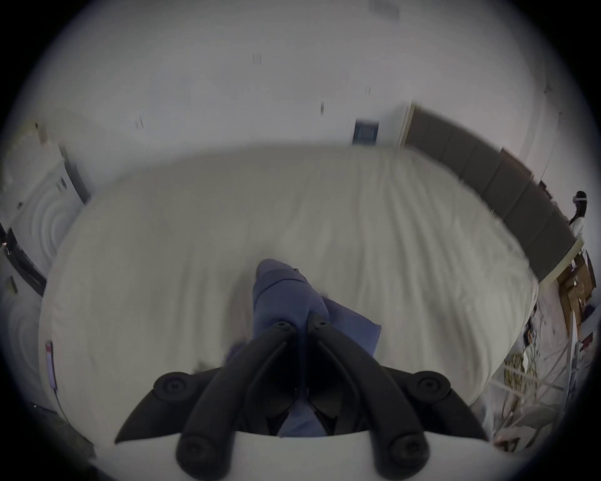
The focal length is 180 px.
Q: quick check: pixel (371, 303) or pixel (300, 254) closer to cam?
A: pixel (371, 303)
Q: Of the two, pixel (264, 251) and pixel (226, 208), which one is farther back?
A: pixel (226, 208)
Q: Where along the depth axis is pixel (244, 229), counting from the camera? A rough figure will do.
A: around 38 cm
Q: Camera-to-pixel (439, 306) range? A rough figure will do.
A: around 27 cm
